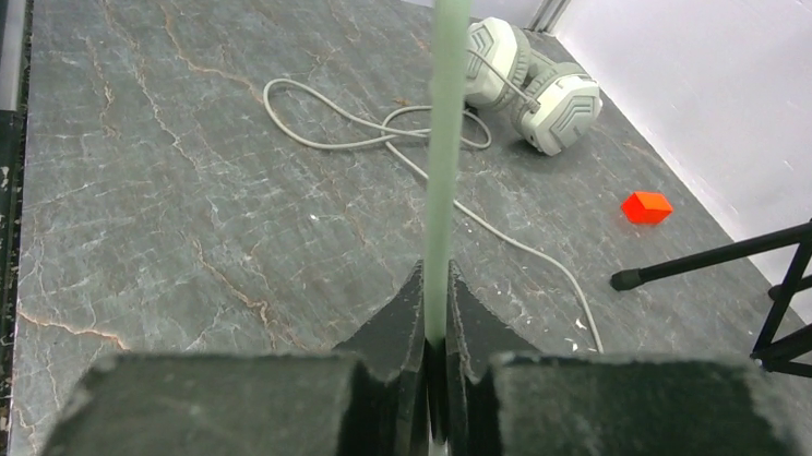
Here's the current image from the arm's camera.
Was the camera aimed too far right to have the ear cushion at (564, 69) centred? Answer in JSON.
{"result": "no"}
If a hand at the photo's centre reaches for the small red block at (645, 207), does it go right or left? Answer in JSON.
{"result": "right"}
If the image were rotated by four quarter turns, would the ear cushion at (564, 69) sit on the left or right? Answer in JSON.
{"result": "right"}
